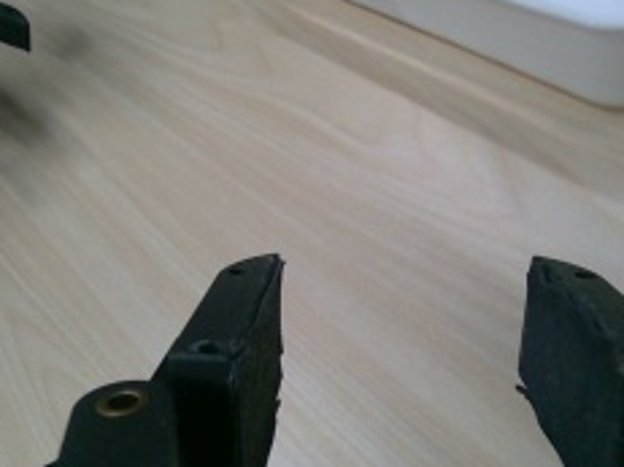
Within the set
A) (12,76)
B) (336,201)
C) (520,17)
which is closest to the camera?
(520,17)

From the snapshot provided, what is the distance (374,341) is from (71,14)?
308 millimetres

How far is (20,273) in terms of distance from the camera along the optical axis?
0.299m

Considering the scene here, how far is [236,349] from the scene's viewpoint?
7.4cm

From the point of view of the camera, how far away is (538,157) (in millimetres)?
204

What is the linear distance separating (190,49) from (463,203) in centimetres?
18.1

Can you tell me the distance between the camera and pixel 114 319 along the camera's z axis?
10.16 inches

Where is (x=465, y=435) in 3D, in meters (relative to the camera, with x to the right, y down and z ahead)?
(0.047, 0.062, 0.175)

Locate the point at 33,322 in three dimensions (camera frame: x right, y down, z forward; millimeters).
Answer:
(-129, 42, 280)

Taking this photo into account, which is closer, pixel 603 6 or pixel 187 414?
pixel 187 414

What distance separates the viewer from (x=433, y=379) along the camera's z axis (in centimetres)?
18.7

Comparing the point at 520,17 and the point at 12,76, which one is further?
the point at 12,76

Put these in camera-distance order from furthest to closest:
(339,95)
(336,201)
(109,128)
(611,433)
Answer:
(109,128), (339,95), (336,201), (611,433)

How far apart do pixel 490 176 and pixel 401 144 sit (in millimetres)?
40

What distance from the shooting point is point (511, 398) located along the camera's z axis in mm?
174

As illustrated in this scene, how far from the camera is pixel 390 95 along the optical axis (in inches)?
9.63

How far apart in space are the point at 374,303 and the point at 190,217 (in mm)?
100

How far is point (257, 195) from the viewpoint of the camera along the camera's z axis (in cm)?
25.3

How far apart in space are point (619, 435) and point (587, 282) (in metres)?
0.026

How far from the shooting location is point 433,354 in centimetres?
19.0

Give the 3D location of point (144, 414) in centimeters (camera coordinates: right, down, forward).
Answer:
(-1.8, 2.0, 6.5)

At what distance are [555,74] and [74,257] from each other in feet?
0.741

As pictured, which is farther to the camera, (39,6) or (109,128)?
(39,6)
